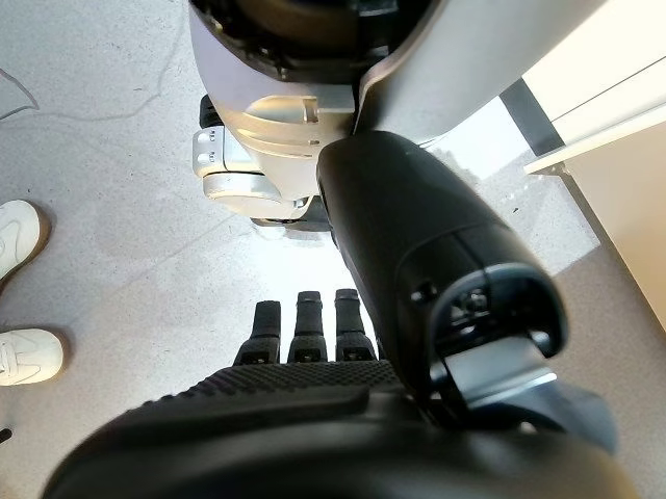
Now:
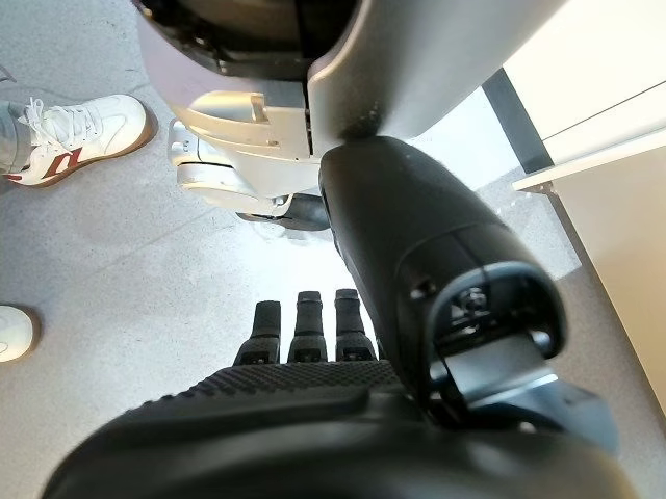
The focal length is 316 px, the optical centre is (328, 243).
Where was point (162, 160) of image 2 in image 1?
[176, 174]
